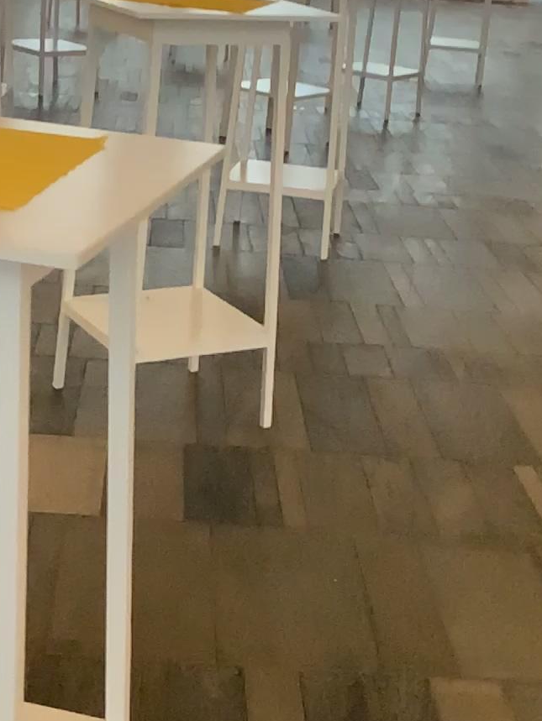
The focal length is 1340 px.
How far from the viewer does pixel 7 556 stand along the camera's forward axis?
1.54 metres

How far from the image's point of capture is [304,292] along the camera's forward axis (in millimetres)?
4976

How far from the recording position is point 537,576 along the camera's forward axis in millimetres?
3213

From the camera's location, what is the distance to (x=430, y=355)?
4.52m

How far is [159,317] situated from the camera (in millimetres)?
3861

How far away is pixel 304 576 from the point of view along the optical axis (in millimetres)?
3095

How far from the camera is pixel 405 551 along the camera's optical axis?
3.26 metres

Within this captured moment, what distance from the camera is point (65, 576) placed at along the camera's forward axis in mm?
2907

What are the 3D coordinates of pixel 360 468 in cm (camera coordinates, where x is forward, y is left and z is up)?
(367, -24, -29)

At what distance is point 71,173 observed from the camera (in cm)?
153

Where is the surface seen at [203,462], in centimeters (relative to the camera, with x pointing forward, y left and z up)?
(357, 18, -27)
